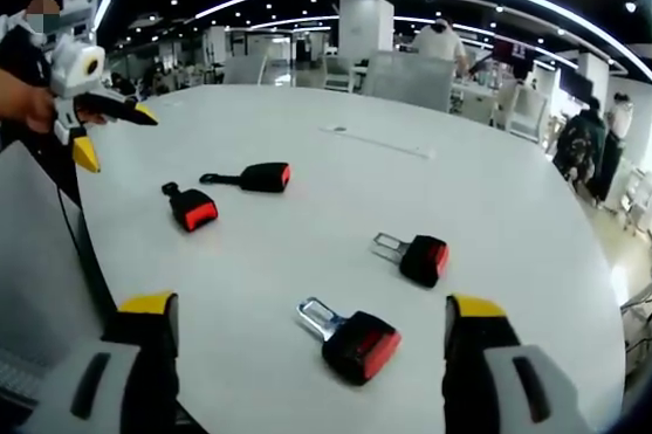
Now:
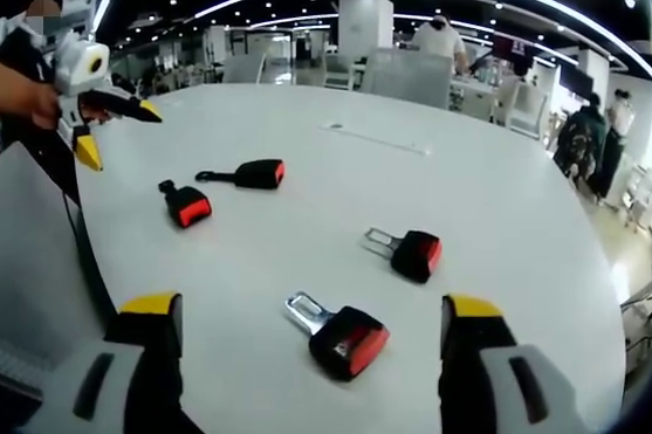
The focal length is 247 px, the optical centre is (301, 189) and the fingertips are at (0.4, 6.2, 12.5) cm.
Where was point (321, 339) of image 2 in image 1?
[334, 345]
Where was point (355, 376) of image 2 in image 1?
[368, 380]
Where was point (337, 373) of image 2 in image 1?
[350, 378]
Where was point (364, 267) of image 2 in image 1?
[372, 271]
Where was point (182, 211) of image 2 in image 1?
[187, 214]
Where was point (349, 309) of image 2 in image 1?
[362, 314]
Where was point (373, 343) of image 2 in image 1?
[386, 347]
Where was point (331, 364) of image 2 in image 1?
[345, 369]
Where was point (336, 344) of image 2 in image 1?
[351, 350]
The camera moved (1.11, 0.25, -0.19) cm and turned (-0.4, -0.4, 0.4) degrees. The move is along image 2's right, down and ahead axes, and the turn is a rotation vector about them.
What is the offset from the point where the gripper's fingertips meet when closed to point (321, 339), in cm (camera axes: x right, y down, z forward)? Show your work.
Match in image 1: (334, 345)
Lens distortion: too large to triangulate
Estimated depth: about 15.2 cm
Right of the camera: about 1.4 cm
Down from the camera: about 10.7 cm
From the fingertips = (right, down, depth) - fingertips = (1.4, 10.7, 15.2) - (0.4, 6.2, 12.5) = (1.0, 4.5, 2.7) cm
Would the fingertips close on that exact spot? no
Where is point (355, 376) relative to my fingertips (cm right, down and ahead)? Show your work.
Match in image 1: (368, 380)
Lens distortion: too large to triangulate
Estimated depth: about 13.5 cm
Right of the camera: about 3.8 cm
Down from the camera: about 13.2 cm
From the fingertips = (right, down, depth) - fingertips = (3.8, 13.2, 13.5) - (0.4, 6.2, 12.5) = (3.4, 7.0, 1.0) cm
Would the fingertips close on that exact spot? no
